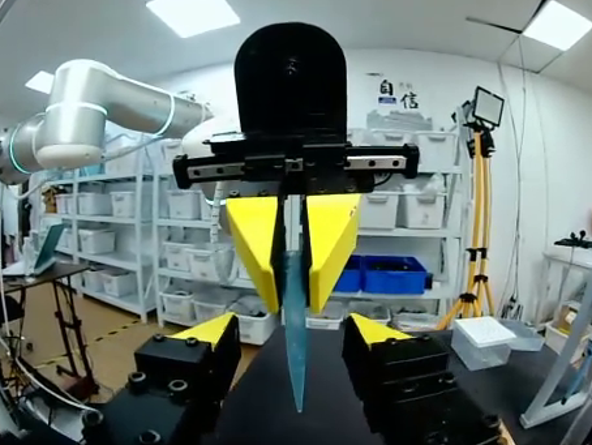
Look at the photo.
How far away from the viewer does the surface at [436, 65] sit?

80.5 inches, roughly.

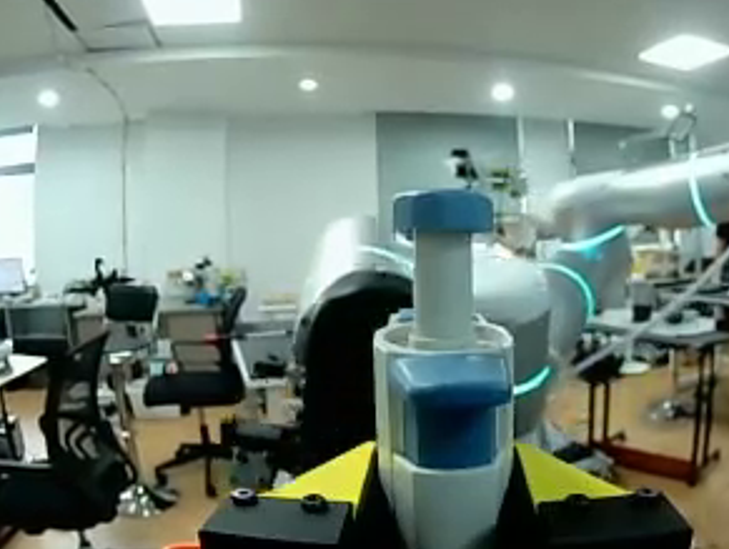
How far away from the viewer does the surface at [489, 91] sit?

188.1 inches, roughly.

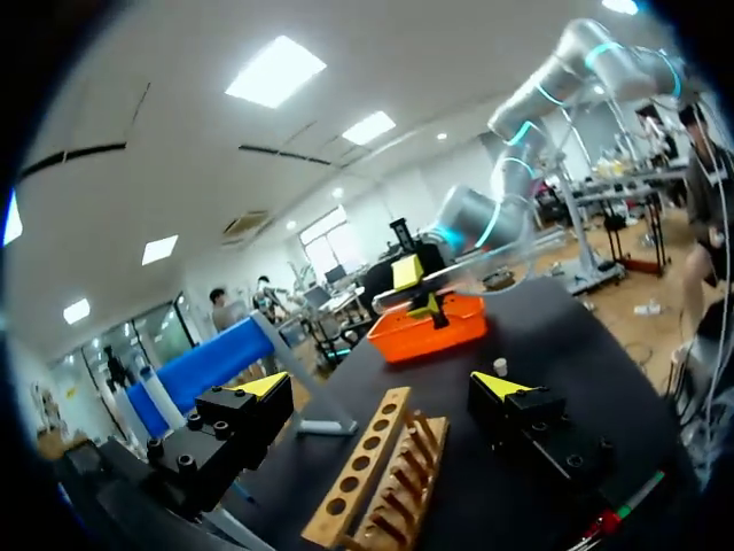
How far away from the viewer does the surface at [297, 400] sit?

93.6 inches, roughly.

